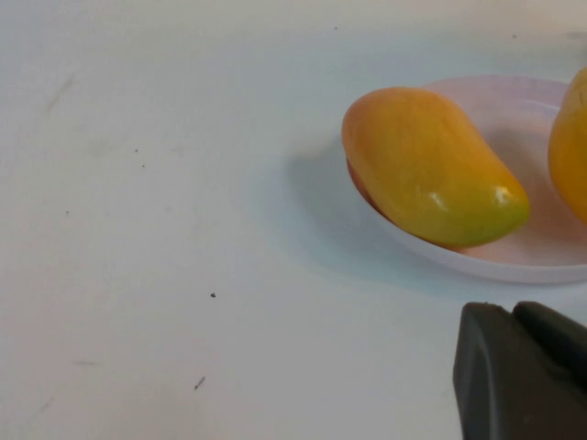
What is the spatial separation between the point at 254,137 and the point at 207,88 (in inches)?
3.45

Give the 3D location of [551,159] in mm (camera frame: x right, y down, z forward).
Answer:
(134, -37, 288)

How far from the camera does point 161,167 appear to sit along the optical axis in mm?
379

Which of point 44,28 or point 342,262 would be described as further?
point 44,28

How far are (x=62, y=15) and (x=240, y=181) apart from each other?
37.8 cm

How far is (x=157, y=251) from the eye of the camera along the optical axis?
31.7cm

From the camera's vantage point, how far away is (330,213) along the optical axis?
0.330 metres

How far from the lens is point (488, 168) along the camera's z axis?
0.262m

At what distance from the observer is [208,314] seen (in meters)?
0.280

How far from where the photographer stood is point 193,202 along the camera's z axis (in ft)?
1.143

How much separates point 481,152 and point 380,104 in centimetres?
6.3

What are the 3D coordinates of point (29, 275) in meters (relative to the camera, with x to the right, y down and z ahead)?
(-0.145, 0.024, 0.312)

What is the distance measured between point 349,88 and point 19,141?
253mm

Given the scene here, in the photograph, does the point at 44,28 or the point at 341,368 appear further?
the point at 44,28

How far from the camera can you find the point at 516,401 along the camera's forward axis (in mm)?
75

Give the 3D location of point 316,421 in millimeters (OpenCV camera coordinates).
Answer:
(11, 79, 233)

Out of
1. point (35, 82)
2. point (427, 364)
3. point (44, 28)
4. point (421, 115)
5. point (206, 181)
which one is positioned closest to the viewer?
point (427, 364)

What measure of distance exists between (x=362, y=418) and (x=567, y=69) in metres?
0.338

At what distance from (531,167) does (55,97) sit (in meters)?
0.369

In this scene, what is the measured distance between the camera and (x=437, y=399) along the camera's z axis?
236 mm

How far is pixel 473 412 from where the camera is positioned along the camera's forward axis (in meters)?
0.073

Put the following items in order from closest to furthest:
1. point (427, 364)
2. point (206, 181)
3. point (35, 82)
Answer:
point (427, 364) < point (206, 181) < point (35, 82)

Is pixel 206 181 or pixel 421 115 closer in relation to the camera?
pixel 421 115
